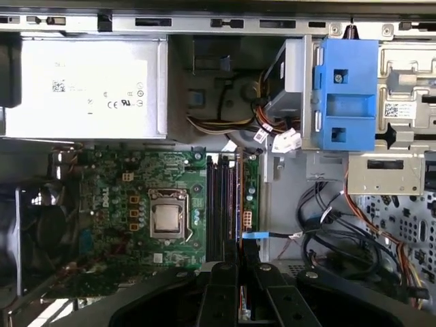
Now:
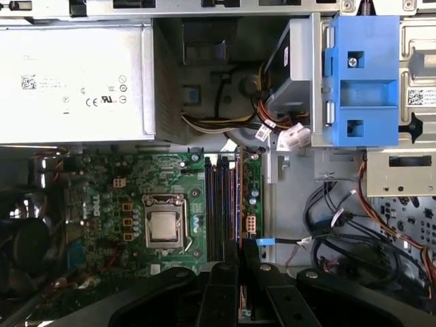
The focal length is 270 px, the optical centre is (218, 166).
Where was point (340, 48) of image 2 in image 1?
[327, 65]
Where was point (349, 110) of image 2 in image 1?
[334, 119]
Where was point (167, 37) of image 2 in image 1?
[178, 48]
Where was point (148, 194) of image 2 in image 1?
[153, 188]
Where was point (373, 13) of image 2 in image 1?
[356, 38]
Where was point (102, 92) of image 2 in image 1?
[122, 97]
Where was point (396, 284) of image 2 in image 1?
[376, 276]
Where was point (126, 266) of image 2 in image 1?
[131, 254]
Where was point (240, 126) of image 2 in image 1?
[240, 128]
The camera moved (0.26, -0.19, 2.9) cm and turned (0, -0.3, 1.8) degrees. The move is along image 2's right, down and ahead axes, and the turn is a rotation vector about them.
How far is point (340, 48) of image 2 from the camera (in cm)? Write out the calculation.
Same point in image 1: (327, 65)
Lens distortion: small
Corrected for the turn = (327, 65) rotated by (0, 0.3, -1.8) degrees = (325, 61)
Disparity in x = 325 - 340 = -15 px
Pixels from centre = 325 - 218 = 107 px
Depth = (focal length * move right - pixels from centre * move ahead) / disparity = (270 * 0.26 - 107 * 2.9) / (-15) = (70.2 - 310.3) / (-15) = -240.1 / (-15) = 16.0 cm
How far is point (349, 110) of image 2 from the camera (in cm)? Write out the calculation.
Same point in image 1: (334, 119)
Lens distortion: small
Corrected for the turn = (334, 119) rotated by (0, 0.3, -1.8) degrees = (334, 115)
Disparity in x = 334 - 349 = -15 px
Pixels from centre = 334 - 218 = 116 px
Depth = (focal length * move right - pixels from centre * move ahead) / disparity = (270 * 0.26 - 116 * 2.9) / (-15) = (70.2 - 336.4) / (-15) = -266.2 / (-15) = 17.7 cm
